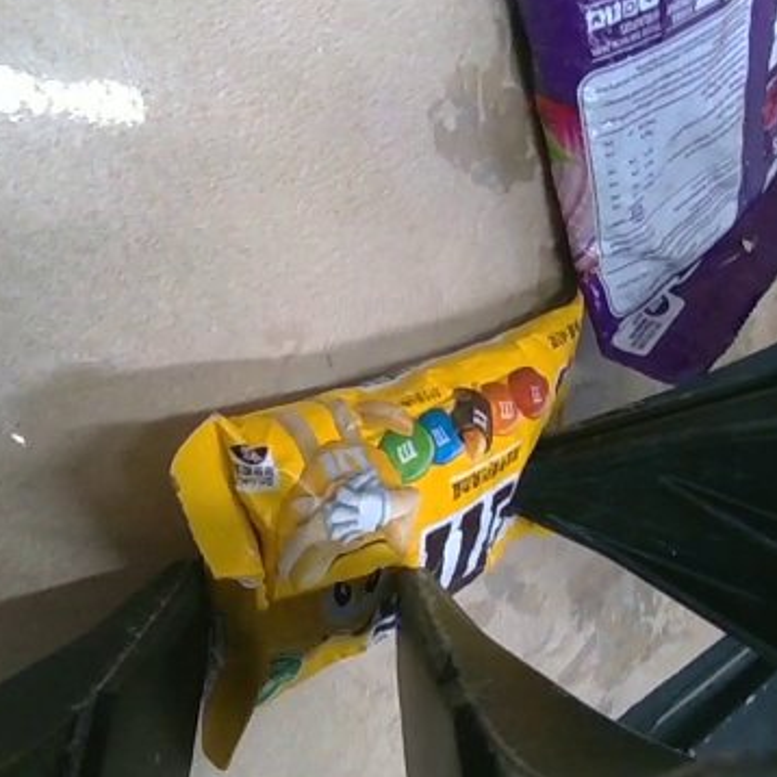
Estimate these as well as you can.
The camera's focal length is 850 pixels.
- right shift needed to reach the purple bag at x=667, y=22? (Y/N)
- Y
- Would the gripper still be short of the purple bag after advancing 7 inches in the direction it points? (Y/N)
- N
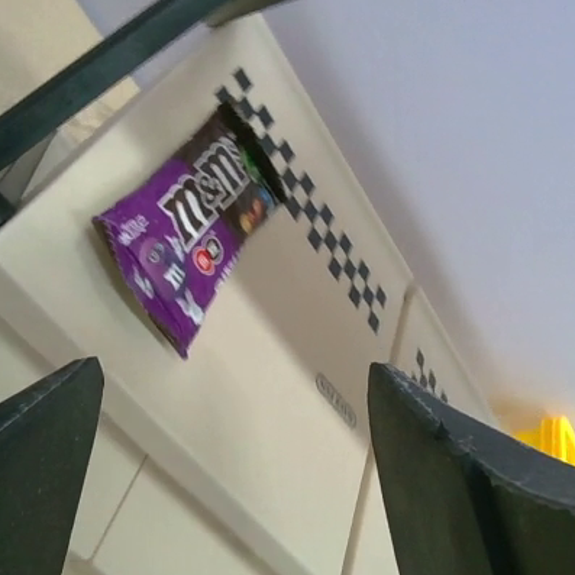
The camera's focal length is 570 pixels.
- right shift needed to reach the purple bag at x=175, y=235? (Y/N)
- N
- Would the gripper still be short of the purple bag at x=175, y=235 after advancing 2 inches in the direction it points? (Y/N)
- Y
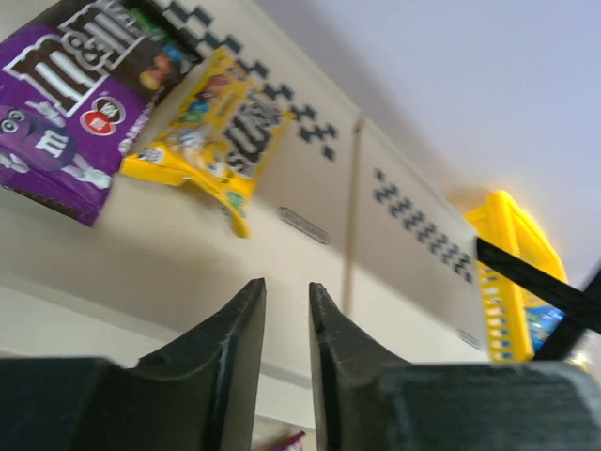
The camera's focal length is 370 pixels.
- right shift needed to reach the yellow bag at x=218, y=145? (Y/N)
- N
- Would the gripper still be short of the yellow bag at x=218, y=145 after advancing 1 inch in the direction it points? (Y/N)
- Y
